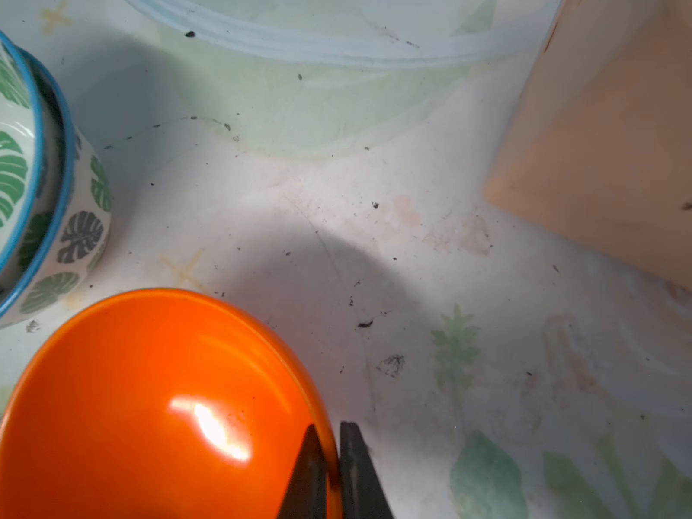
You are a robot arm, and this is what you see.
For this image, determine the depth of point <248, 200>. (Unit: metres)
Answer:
I'd estimate 0.154 m.
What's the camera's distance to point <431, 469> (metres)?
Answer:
About 0.131 m.
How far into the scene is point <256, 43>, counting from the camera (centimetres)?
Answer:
Point <256, 43> sits about 17.1 cm away.
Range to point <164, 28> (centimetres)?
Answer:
Looks like 17.5 cm.
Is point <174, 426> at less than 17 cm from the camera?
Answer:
Yes.
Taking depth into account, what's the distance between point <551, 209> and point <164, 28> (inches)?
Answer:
Roughly 9.1 in in a straight line.
